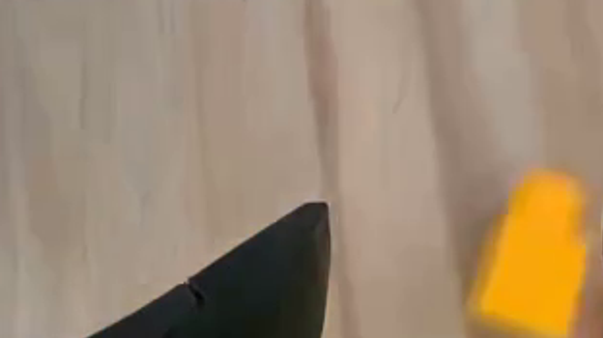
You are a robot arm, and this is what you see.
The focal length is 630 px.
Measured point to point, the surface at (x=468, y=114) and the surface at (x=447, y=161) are 2 centimeters apart.
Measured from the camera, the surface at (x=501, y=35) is 27 centimeters away.
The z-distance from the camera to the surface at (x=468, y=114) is 26 centimeters.
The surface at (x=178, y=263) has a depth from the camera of 26 centimeters.
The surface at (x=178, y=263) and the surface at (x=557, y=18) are 19 centimeters apart.
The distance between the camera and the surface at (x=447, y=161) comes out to 26 centimeters.
